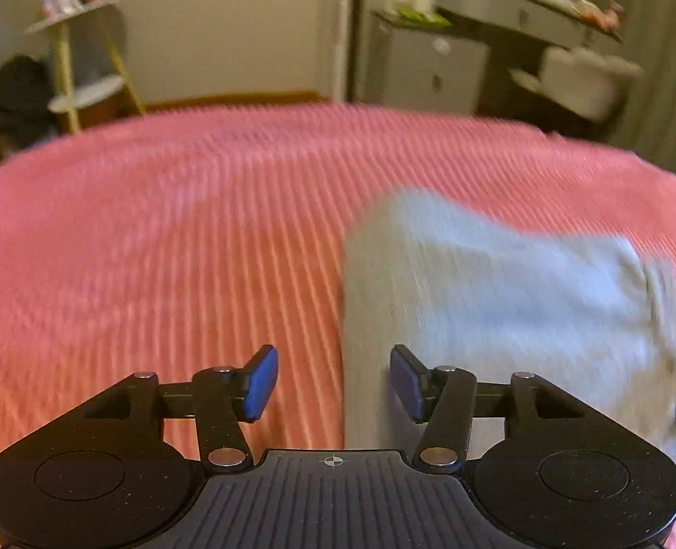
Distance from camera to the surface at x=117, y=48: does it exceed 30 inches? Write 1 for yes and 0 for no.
1
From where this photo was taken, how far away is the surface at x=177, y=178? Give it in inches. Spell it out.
Fifteen inches
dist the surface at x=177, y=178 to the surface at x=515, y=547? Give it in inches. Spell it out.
Seventeen inches
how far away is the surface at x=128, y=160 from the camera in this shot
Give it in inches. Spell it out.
Sixteen inches
